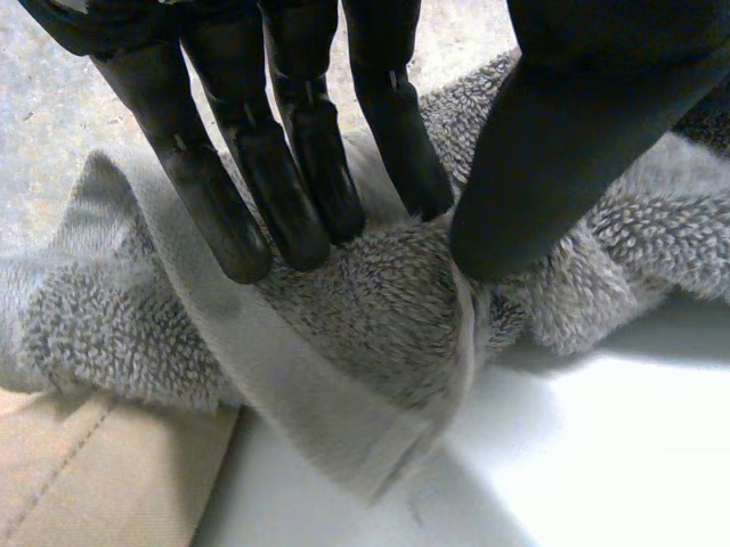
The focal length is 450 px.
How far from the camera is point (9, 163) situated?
1.509ft

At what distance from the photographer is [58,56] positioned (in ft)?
1.492

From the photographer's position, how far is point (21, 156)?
0.462m

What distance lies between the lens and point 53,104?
463 millimetres

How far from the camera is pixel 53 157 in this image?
0.475 metres

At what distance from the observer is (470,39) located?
65.7 centimetres

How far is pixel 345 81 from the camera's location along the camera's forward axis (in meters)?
0.591
